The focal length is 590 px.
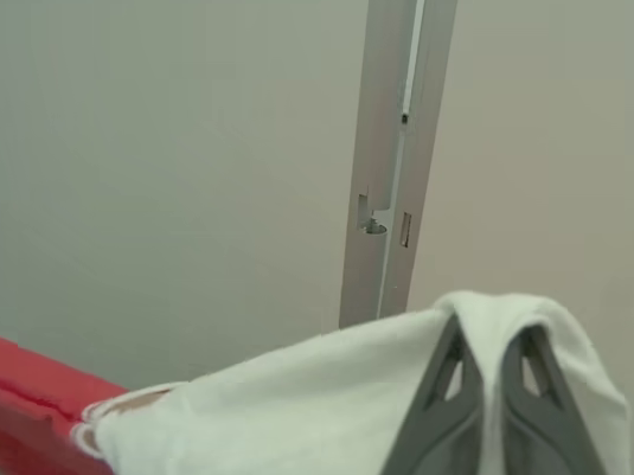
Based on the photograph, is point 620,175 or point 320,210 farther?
point 320,210

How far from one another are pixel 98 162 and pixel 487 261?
0.485 metres

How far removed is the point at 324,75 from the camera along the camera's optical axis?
1.846 ft

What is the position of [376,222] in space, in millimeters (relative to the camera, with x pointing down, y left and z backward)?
(-15, -58, -579)

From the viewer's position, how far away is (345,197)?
59.1cm

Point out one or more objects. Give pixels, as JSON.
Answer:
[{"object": "white sleeve", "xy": [270, 443]}]

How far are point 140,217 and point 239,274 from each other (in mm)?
148

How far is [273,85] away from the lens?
598 millimetres

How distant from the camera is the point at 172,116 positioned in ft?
2.242

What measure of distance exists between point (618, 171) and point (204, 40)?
1.377ft

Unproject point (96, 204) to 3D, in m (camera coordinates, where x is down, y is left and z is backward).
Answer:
(-0.038, 0.259, -0.795)

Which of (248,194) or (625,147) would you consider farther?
(248,194)

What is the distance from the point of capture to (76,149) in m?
0.785

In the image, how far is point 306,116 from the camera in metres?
0.588

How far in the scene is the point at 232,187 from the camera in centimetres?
66.7

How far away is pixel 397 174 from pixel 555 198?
151 mm

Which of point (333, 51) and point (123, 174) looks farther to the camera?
point (123, 174)

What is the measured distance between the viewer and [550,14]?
1.414 feet
